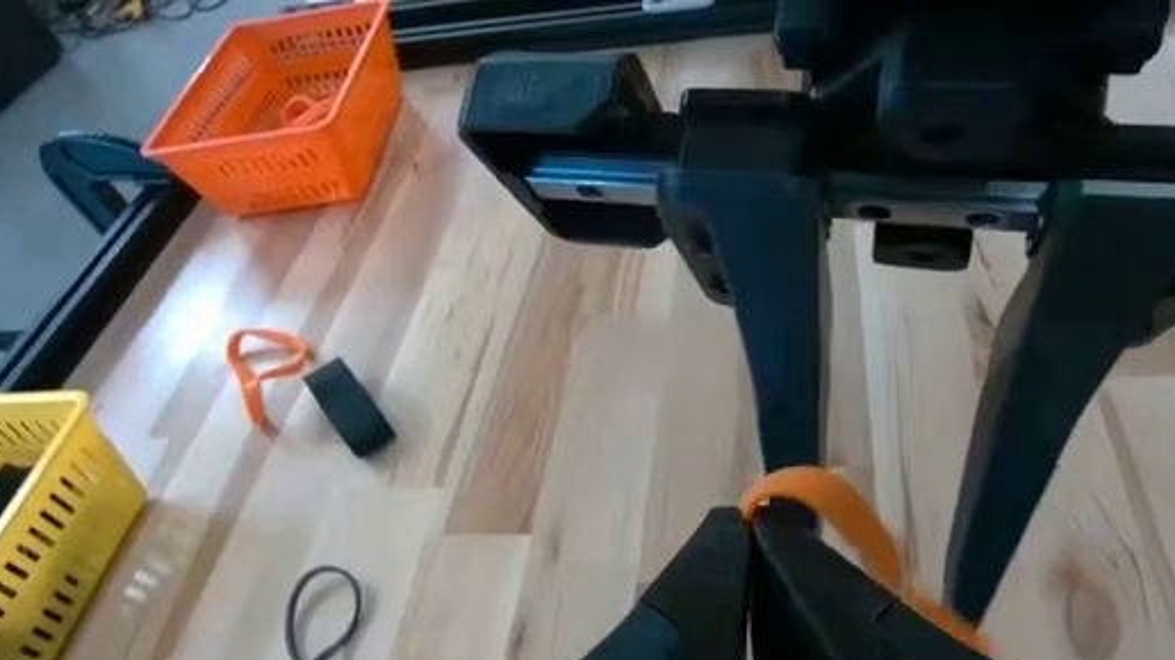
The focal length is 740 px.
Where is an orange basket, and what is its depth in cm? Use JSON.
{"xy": [265, 162], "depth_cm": 41.0}
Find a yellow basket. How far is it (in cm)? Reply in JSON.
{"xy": [23, 588], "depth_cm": 26.5}
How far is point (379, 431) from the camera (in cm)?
31.8
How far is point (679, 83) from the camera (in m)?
0.470
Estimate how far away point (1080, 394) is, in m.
0.117
